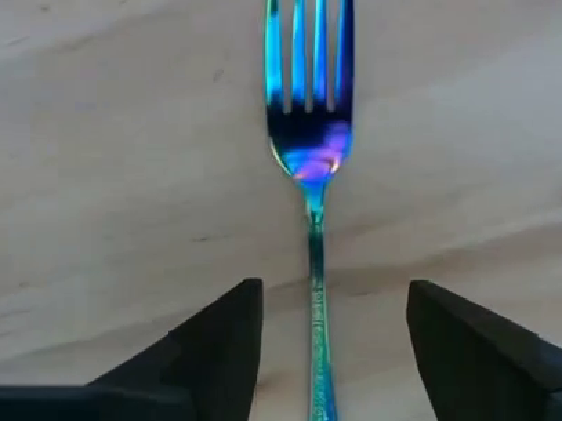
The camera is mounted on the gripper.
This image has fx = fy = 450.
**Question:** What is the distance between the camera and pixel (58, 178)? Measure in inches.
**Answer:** 5.4 in.

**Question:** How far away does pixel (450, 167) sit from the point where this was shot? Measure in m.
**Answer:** 0.139 m.

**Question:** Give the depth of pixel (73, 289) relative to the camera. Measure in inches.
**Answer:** 5.6 in.

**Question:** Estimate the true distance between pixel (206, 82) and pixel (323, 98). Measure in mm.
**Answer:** 35 mm.

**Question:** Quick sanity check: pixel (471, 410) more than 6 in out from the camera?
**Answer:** No.

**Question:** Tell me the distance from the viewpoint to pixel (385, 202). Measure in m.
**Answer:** 0.140 m.

